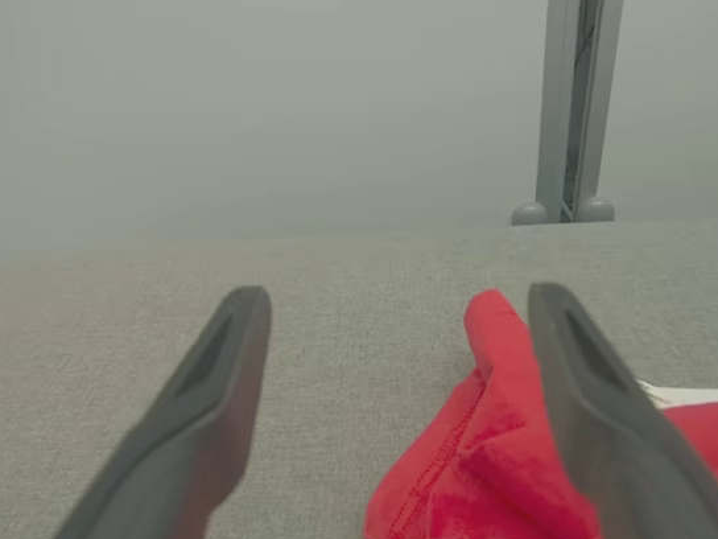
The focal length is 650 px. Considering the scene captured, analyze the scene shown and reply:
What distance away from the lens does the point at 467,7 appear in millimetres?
619

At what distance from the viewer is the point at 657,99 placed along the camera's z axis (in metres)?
0.657

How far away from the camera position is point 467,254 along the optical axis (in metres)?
0.413

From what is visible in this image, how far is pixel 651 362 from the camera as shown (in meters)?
0.297

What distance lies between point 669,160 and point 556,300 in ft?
2.253

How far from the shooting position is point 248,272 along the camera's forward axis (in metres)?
0.416

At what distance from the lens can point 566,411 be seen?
0.085 metres

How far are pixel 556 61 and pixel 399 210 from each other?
237mm

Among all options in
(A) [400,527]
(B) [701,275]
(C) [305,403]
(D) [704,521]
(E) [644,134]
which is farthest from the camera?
(E) [644,134]

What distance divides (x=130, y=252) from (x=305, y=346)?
192 millimetres

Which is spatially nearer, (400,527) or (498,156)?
(400,527)

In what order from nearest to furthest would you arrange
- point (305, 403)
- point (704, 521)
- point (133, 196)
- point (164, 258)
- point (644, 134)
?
point (704, 521)
point (305, 403)
point (164, 258)
point (644, 134)
point (133, 196)

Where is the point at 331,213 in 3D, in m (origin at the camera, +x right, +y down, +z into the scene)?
(-0.030, -0.065, 0.758)

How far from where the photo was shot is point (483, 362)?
252 mm

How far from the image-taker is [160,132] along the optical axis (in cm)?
72.2

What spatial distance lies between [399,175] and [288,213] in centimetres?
13.9

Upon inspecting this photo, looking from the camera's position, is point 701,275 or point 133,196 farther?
point 133,196

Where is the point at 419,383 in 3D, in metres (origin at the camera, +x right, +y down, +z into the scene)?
(0.028, 0.054, 0.302)

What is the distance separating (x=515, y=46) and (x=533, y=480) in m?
0.530

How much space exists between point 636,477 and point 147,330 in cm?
33.3

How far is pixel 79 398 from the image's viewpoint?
32.4 centimetres

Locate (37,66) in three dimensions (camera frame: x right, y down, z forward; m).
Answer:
(-0.335, -0.212, 0.693)

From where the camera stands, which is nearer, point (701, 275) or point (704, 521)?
point (704, 521)
